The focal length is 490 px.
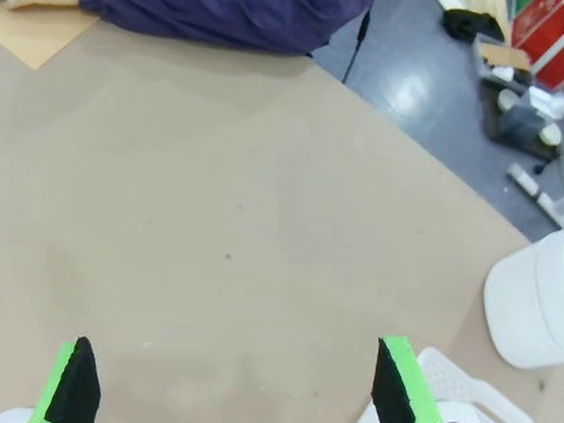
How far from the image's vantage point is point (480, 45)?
1900mm

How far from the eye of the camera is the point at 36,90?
1.572ft

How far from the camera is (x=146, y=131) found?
1.618ft

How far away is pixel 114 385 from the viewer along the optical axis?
400mm

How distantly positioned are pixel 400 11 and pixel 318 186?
5.560ft

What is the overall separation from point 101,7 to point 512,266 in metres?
0.53

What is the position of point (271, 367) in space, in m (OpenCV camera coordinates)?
(-0.009, 0.143, 0.441)

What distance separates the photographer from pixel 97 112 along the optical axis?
1.600 ft

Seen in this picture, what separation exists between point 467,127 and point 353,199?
4.742 ft

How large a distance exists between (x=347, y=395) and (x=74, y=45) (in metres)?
0.47

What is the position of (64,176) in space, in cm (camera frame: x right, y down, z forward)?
(-21.2, -3.5, 45.5)

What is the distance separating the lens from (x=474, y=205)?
562 millimetres

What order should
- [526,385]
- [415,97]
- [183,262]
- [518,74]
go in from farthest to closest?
1. [518,74]
2. [415,97]
3. [526,385]
4. [183,262]

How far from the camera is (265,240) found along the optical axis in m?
0.48

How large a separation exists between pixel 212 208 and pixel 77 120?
0.557 feet

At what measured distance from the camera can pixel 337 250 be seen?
498 mm

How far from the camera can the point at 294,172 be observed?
51.7 cm

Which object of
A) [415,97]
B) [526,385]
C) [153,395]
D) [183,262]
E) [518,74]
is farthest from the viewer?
[518,74]

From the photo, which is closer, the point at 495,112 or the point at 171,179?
the point at 171,179

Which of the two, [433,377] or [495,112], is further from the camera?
[495,112]

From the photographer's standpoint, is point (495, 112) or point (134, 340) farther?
point (495, 112)

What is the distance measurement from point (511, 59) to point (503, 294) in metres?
1.77

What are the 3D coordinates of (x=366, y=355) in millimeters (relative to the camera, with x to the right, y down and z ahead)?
(84, 139, 466)
